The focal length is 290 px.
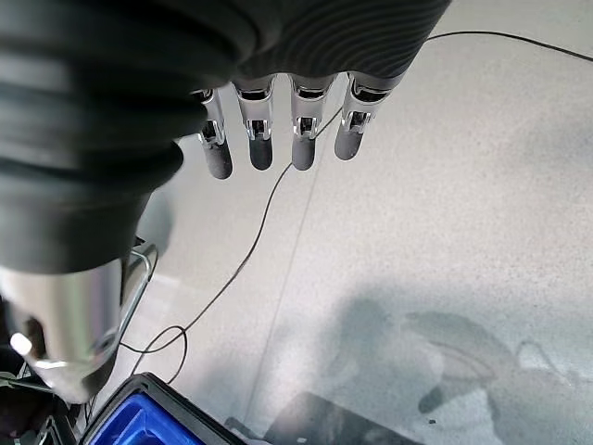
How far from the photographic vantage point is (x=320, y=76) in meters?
0.087

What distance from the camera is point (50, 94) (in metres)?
0.038

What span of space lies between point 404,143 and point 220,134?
694 millimetres

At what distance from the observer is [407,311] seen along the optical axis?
0.554 meters

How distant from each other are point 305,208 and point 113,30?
79.5 cm

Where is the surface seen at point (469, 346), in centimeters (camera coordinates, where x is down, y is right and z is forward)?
(18.1, 30.5, 47.8)

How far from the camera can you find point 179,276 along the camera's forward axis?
101.4 centimetres

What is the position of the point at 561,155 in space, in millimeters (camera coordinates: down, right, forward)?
(-142, 501, 521)

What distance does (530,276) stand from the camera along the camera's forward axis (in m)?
0.471

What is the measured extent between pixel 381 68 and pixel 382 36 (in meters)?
0.016

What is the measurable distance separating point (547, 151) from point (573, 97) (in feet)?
0.415

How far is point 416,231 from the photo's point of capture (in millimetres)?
613

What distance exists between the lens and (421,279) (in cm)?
56.6

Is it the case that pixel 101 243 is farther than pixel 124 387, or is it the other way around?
pixel 124 387

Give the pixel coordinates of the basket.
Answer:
(147, 417)

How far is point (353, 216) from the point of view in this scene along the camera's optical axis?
28.32 inches

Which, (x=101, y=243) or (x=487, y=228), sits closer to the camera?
(x=101, y=243)
